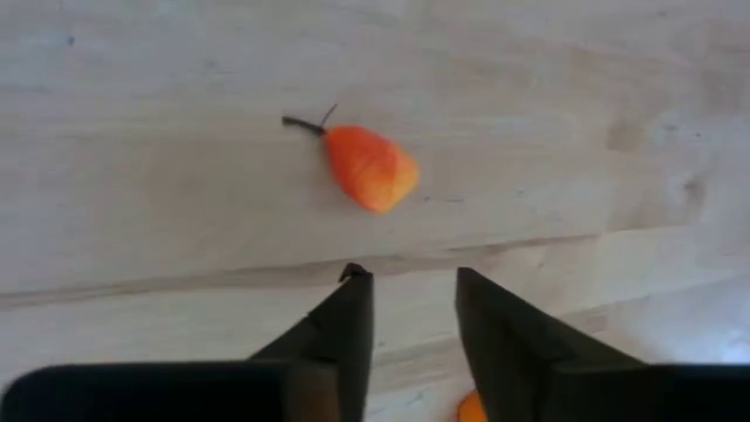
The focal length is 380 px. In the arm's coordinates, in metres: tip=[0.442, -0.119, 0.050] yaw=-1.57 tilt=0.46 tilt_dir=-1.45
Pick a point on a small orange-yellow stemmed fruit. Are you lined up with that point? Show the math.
Small orange-yellow stemmed fruit: pixel (368, 167)
Where the gripper would land: (349, 231)
Offset right in the image: about 0.000 m
Offset up in the image: about 0.029 m
Image right, in the arm's axes = (cos(yaw), sin(yaw)) = (cos(-1.57), sin(-1.57)) = (0.001, -1.000)
Image up, in the arm's axes = (-sin(yaw), cos(yaw)) = (1.000, 0.001)
Move = offset right * image right + offset up * image up = 0.000 * (0.001, -1.000) + 0.029 * (1.000, 0.001) = (0.029, 0.000) m
Target = tip + move = (0.442, -0.119) + (0.029, 0.000) = (0.471, -0.119) m
Distance to move = sqrt(0.029^2 + 0.000^2) = 0.029 m
Lined up (within 0.02 m)? 0.029 >= 0.02, so no
